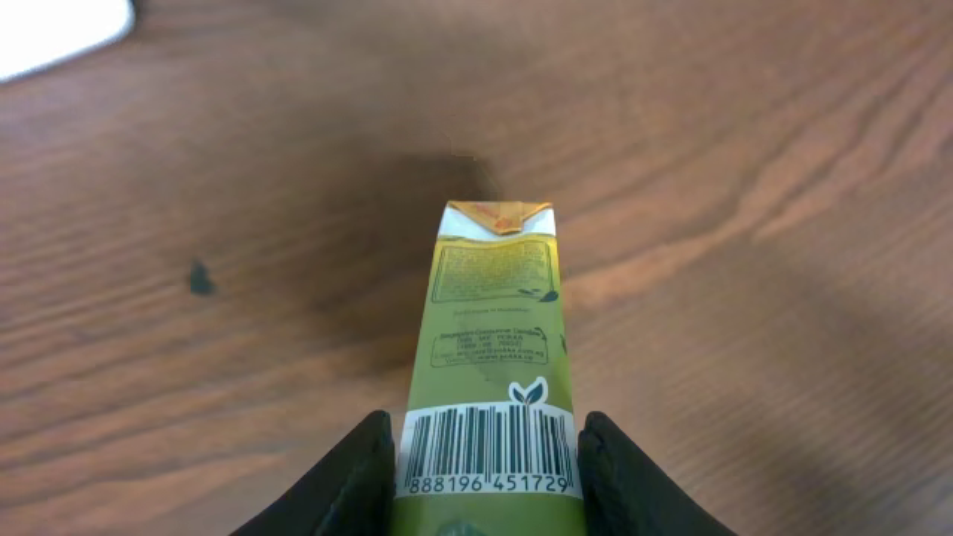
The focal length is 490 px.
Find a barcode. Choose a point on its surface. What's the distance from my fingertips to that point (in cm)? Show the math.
Where the fingertips would meet: pixel (475, 439), depth ≈ 9.5 cm
Barcode: pixel (478, 447), depth ≈ 8.8 cm
Forward = object depth − fingertip depth = 8.8 − 9.5 = -0.7 cm
Right of the fingertips ≈ 0.1 cm
Down from the fingertips ≈ -0.1 cm
Distance = √(forward² + right² + down²) = √((-0.7)² + 0.1² + (-0.1)²) = 0.7 cm
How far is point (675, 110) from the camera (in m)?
0.260
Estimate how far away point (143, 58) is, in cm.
22.3
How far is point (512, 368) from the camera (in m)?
0.104
